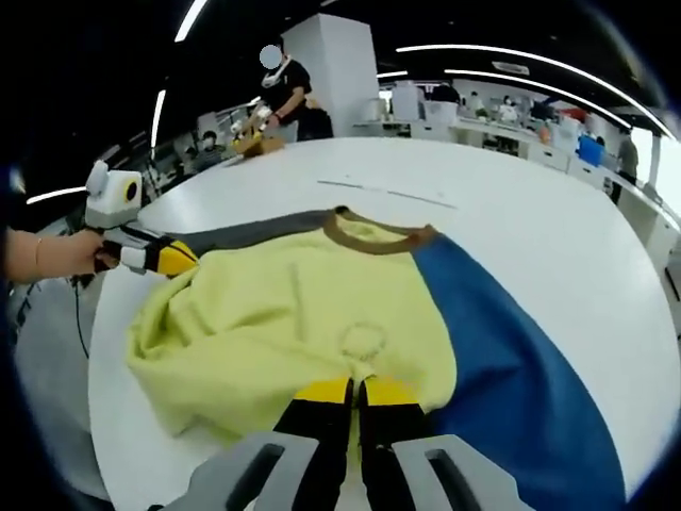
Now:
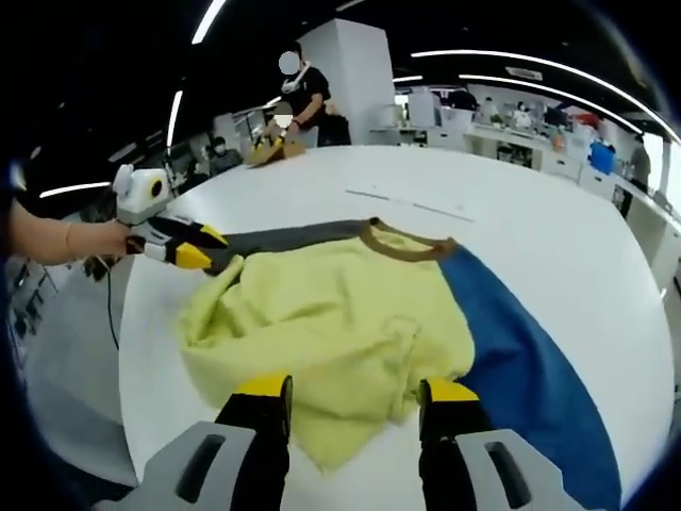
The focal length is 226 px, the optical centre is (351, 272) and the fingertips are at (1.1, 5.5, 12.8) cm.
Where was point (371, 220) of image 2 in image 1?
[337, 209]
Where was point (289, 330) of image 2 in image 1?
[233, 341]
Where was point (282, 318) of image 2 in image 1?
[229, 326]
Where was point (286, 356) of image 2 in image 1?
[228, 371]
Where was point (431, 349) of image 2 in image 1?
[400, 368]
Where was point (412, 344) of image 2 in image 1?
[374, 361]
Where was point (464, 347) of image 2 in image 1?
[444, 365]
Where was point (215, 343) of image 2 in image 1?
[162, 354]
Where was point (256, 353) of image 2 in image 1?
[195, 368]
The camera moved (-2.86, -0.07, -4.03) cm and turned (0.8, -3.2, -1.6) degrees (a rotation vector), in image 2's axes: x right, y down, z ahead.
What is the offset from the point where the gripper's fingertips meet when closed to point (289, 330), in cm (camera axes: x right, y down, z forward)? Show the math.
In image 1: (233, 341)
Lens distortion: too large to triangulate
Estimated depth ≈ 19.8 cm
Right of the camera ≈ -5.7 cm
Down from the camera ≈ 5.3 cm
Offset = (right, down, depth) − fingertips = (-5.7, 5.3, 19.8) − (1.1, 5.5, 12.8) = (-6.8, -0.2, 7.0) cm
Would the fingertips close on that exact spot? no
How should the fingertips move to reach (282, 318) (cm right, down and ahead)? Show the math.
In image 1: (229, 326)
Lens distortion: too large to triangulate
Estimated depth ≈ 21.8 cm
Right of the camera ≈ -7.0 cm
Down from the camera ≈ 4.7 cm
Offset = (right, down, depth) − fingertips = (-7.0, 4.7, 21.8) − (1.1, 5.5, 12.8) = (-8.1, -0.8, 9.0) cm
Would the fingertips close on that exact spot? no
